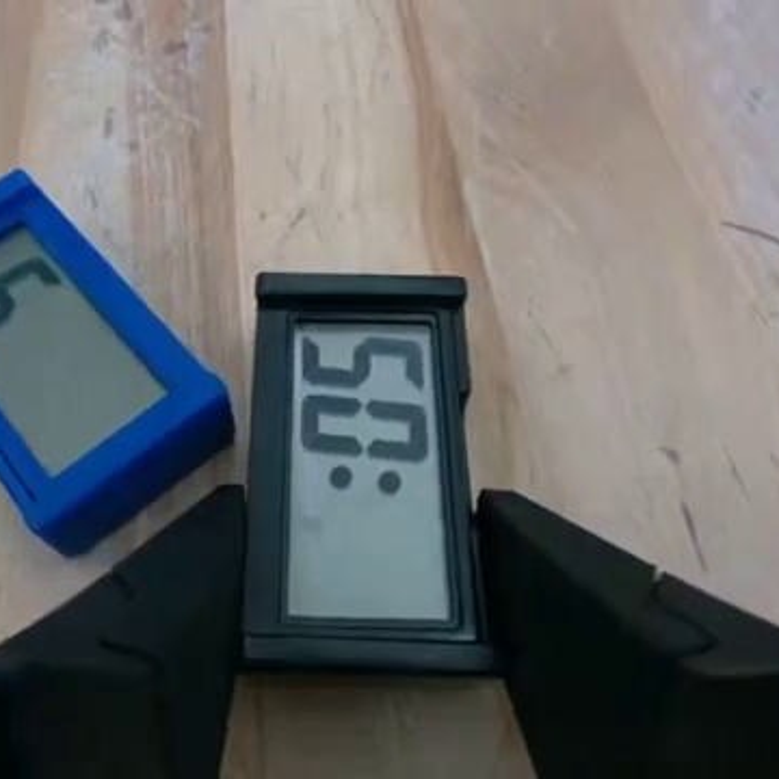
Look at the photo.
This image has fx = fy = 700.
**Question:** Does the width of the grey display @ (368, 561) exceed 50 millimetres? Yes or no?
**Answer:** No

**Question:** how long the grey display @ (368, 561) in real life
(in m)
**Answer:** 0.041 metres end to end.

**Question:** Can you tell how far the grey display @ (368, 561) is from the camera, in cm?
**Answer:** Its depth is about 9.0 centimetres.

